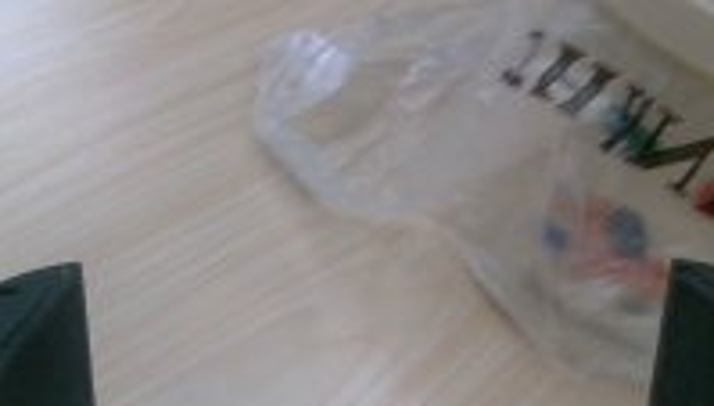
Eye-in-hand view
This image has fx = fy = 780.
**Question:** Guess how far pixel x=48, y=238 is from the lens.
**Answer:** The camera is 0.270 m from pixel x=48, y=238.

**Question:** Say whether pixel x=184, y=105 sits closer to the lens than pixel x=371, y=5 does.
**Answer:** Yep

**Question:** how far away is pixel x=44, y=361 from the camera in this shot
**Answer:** 0.081 m from the camera.

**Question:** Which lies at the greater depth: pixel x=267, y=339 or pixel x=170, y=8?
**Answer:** The more distant is pixel x=170, y=8.

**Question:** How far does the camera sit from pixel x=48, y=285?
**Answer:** Its depth is about 0.087 m.

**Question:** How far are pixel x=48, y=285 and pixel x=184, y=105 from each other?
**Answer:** About 0.250 m apart.

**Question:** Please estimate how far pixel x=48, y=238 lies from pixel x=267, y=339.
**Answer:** roughly 0.087 m

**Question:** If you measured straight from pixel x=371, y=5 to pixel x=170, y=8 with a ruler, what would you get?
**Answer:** Approximately 0.101 m.

